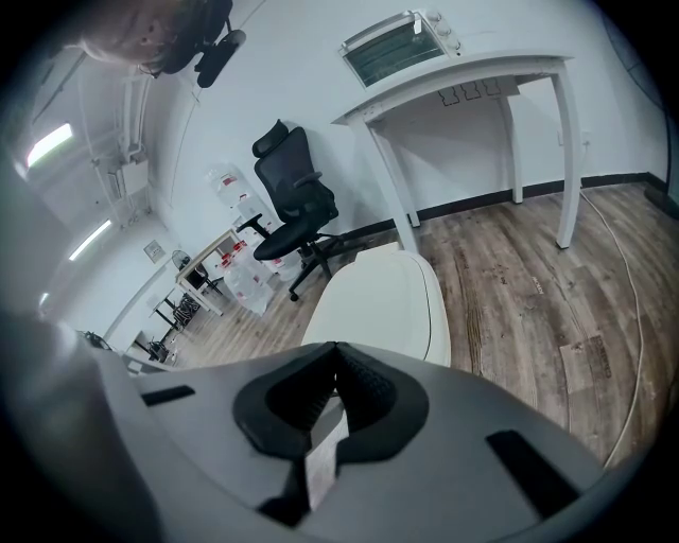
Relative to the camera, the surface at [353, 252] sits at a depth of 121 cm.
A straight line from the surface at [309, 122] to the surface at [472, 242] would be 124 cm long.
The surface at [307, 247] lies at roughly 103 cm from the camera.
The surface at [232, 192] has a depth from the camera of 127 cm.
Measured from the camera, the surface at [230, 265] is 114 cm away.
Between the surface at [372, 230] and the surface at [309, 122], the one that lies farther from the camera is the surface at [372, 230].
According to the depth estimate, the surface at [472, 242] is 68 cm from the camera.
